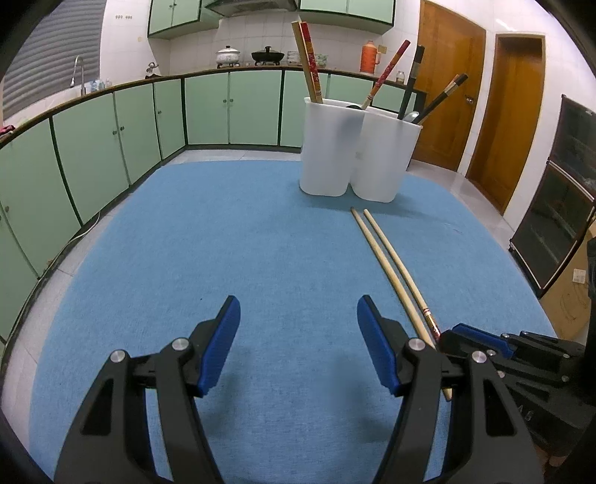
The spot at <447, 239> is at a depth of 26 cm.
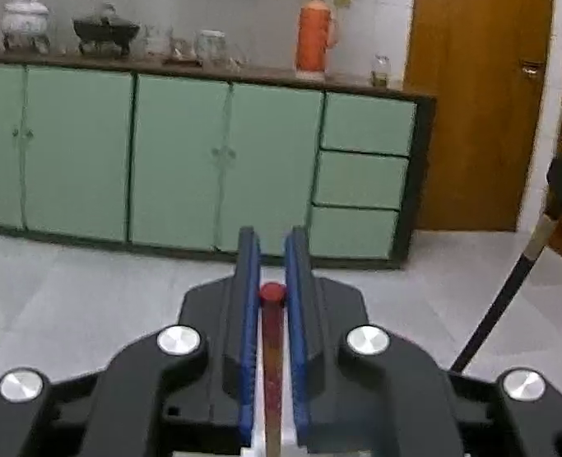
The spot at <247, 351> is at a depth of 9 cm.
